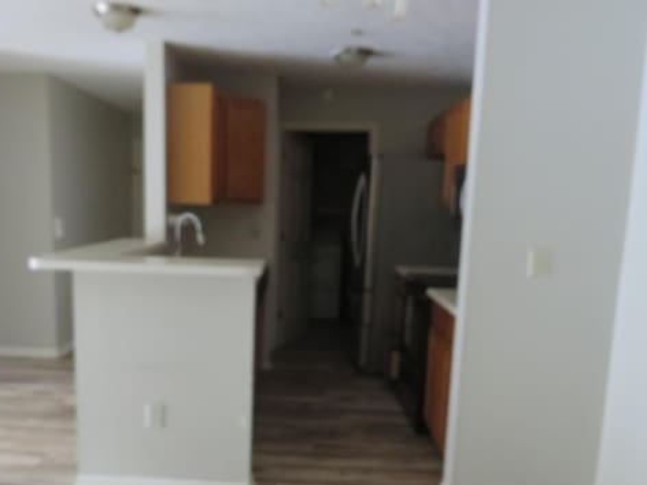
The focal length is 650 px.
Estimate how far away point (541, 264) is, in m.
2.709
